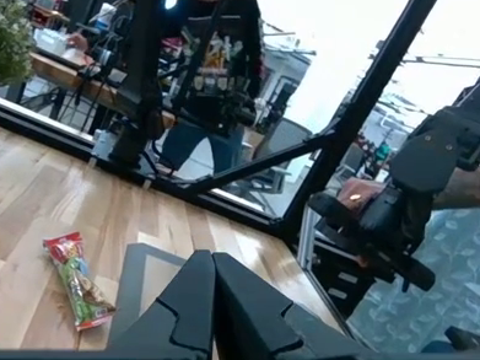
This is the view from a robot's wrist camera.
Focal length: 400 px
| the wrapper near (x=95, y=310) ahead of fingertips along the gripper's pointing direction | 20.3 cm. |
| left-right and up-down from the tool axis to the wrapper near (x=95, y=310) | Left by 8.8 cm and down by 15.4 cm. |
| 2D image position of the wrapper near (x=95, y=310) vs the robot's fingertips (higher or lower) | Lower. |
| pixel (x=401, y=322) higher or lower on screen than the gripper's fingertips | Lower. |
